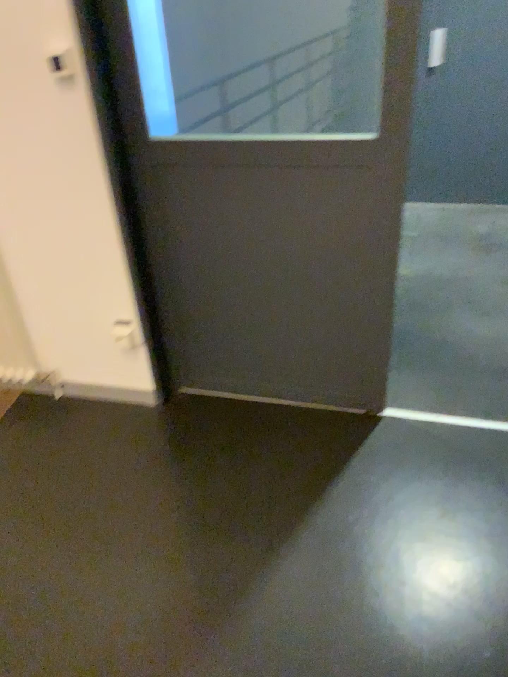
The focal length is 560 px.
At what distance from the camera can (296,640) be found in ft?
4.80

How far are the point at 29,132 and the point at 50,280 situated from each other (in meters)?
0.56

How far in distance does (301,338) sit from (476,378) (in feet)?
2.57

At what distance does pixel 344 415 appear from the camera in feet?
7.17

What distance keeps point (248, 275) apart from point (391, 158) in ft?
2.10

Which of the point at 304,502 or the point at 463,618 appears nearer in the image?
the point at 463,618

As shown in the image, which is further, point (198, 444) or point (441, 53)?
point (441, 53)

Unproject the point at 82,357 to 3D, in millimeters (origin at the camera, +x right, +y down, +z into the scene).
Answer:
(-717, 109, 2350)

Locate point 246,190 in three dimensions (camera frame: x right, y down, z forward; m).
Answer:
(-0.02, -0.47, 1.85)

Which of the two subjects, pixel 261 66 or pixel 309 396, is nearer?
pixel 261 66

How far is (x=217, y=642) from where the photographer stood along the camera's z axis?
1471mm

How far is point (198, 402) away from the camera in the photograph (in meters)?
2.31

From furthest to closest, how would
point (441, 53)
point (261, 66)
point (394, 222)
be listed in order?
point (441, 53) → point (394, 222) → point (261, 66)

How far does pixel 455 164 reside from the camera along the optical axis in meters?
3.87

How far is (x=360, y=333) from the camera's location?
2.03 m

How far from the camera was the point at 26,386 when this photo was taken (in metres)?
2.45

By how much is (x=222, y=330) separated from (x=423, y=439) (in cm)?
86

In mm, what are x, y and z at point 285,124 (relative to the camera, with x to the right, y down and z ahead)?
(101, -632, 1710)

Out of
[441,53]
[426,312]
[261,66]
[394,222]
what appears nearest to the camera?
[261,66]

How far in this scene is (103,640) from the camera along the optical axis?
1.50 meters

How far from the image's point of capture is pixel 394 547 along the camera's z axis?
66.0 inches

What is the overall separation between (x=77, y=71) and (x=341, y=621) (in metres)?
1.74

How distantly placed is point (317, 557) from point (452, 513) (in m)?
0.46
